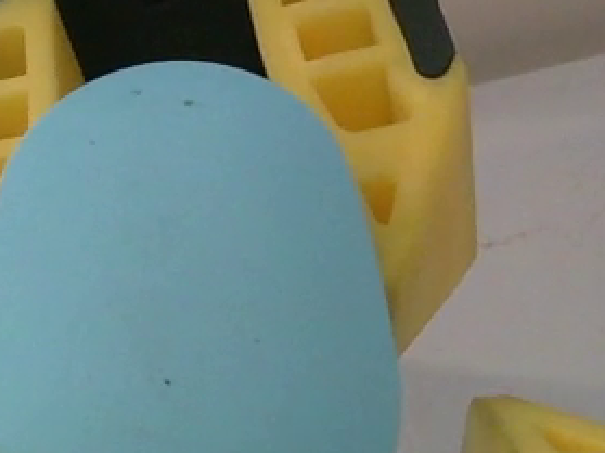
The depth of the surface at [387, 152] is 4.2 inches.
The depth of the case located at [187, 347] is 3.1 inches.
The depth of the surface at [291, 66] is 4.5 inches.
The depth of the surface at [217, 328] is 3.1 inches.
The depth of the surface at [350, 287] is 3.2 inches.
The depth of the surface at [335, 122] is 4.6 inches.
